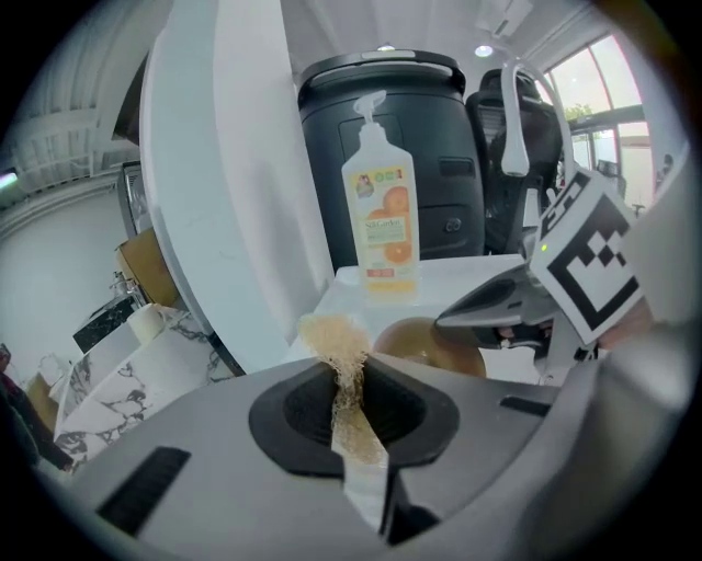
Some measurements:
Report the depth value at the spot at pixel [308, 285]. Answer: 0.306 m
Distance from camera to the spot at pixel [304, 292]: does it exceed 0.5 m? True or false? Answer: false
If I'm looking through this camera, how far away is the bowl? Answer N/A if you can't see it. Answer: 0.181 m
